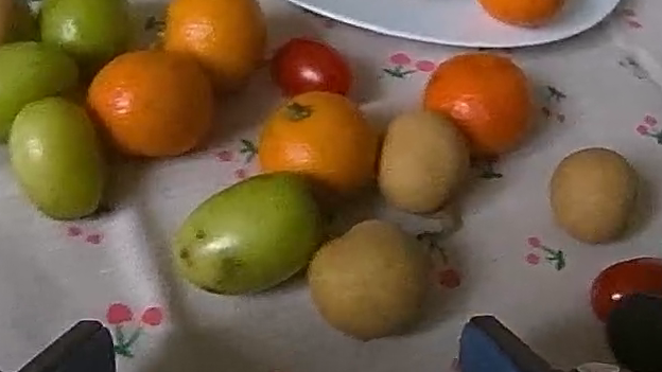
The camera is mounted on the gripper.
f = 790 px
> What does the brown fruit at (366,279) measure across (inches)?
1.2 inches
